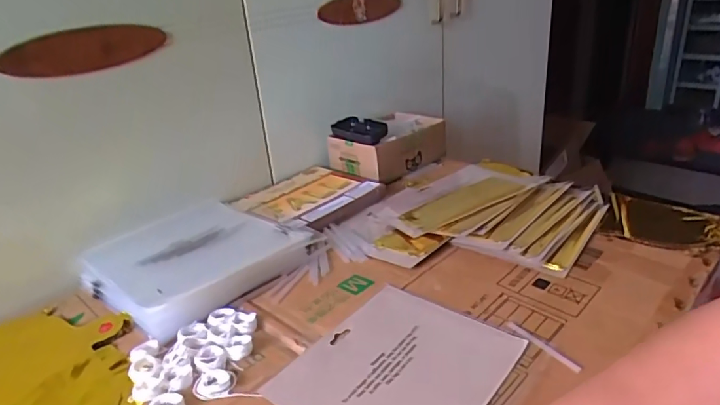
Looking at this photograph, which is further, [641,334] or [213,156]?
[213,156]

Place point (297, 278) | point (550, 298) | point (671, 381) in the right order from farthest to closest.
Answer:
point (297, 278) > point (550, 298) > point (671, 381)

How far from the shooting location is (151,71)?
67.6cm

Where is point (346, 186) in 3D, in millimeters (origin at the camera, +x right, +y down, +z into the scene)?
(-22, -27, 840)

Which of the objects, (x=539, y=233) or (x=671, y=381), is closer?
(x=671, y=381)

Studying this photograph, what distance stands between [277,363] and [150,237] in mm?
319

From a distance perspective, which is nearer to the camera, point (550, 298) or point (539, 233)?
point (550, 298)

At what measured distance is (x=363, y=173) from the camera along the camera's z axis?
0.87 m

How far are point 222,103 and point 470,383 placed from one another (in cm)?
52.9

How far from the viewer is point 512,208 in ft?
2.23

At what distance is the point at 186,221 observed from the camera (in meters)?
0.72

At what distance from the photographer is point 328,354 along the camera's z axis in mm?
477

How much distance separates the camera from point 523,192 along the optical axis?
0.71 metres

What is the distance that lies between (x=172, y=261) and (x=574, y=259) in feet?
1.64

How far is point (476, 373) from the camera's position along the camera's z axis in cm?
45.2

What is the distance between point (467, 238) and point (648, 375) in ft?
1.07

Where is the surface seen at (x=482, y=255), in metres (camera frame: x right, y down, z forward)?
(0.151, 0.066, 0.620)

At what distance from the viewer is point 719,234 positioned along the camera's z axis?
0.66 m

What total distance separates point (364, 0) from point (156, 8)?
1.186 ft

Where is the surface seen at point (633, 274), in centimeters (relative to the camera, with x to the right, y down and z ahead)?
(32.2, 8.4, 59.1)

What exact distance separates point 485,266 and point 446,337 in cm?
13.9

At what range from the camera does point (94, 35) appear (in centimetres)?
61.3

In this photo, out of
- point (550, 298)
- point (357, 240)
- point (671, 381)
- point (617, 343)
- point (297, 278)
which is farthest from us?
point (357, 240)
